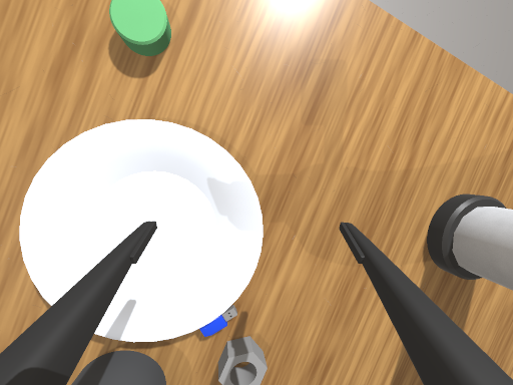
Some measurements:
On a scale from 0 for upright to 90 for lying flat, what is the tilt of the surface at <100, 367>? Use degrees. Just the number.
3
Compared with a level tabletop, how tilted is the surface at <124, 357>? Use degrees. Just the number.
87
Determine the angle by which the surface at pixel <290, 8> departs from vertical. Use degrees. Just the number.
90
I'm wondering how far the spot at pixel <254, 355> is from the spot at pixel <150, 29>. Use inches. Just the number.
10.8
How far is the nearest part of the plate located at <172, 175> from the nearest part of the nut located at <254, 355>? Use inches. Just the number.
1.4
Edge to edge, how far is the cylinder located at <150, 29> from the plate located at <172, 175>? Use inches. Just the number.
2.0
